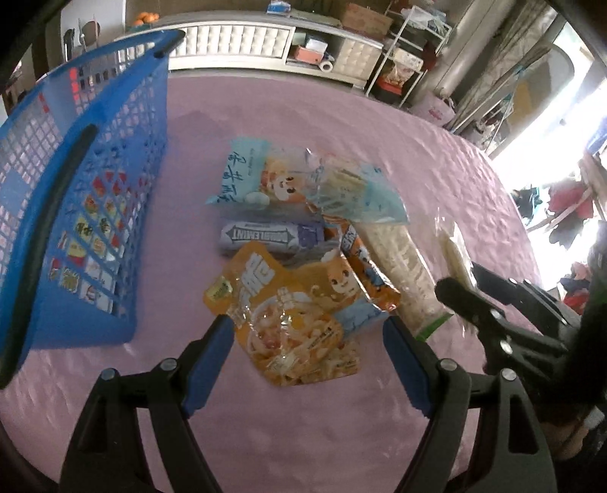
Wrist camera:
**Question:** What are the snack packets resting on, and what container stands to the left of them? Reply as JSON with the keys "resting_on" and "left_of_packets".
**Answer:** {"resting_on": "pink-covered table", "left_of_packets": "blue plastic basket"}

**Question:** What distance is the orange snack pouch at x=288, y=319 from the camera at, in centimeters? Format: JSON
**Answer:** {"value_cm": 13.6}

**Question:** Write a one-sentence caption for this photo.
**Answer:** Robot grippers reach over a pile of packaged snacks on a table beside a plastic basket.

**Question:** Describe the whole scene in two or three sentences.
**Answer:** Several colourful packets lie together on a table with a shiny pinkish cover, with a blue basket on the left. Black gripper jaws with blue-grey pads reach in from the bottom, and another black gripper is on the right. A low white cabinet and a shelf rack stand in the background, with a bright area at the right.

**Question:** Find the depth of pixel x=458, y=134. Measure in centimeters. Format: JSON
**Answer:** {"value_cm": 144.4}

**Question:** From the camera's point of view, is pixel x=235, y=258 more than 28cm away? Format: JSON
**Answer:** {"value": false}

